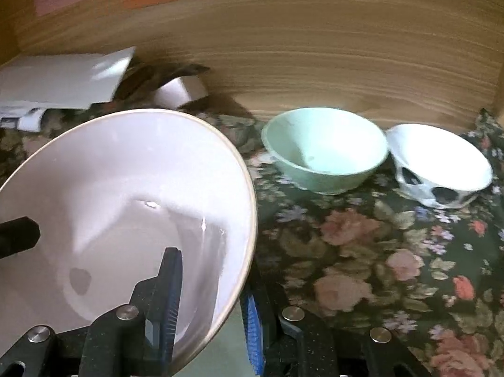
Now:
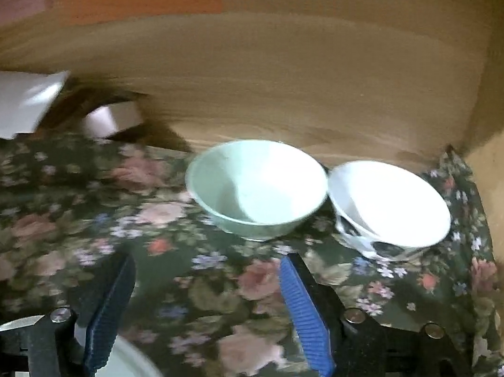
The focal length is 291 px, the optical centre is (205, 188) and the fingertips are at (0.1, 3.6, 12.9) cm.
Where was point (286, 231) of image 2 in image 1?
[355, 184]
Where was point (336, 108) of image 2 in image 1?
[386, 76]
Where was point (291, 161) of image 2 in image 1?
[351, 125]
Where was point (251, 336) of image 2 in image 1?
[342, 276]
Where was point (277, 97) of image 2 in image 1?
[331, 68]
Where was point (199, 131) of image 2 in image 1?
[261, 101]
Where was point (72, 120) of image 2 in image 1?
[139, 93]
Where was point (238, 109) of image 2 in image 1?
[296, 80]
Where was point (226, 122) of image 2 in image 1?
[286, 92]
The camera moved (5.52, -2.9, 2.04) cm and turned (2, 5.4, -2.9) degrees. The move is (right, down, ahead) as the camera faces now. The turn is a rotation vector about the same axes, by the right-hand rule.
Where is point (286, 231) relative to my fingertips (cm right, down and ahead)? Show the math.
Match in image 1: (355, 184)
Lens distortion: too large to triangulate
Depth ≈ 26.9 cm
Right of the camera ≈ 7.7 cm
Down from the camera ≈ 4.1 cm
Offset = (right, down, depth) - fingertips = (7.7, 4.1, 26.9) - (0.1, 3.6, 12.9) = (7.6, 0.5, 14.0) cm
Would closing now pinch that exact spot? no
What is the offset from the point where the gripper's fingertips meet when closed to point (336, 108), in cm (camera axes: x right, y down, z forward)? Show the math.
Match in image 1: (386, 76)
Lens distortion: too large to triangulate
Depth ≈ 30.2 cm
Right of the camera ≈ 15.1 cm
Down from the camera ≈ -9.2 cm
Offset = (right, down, depth) - fingertips = (15.1, -9.2, 30.2) - (0.1, 3.6, 12.9) = (15.0, -12.8, 17.3) cm
Would closing now pinch that exact spot? no
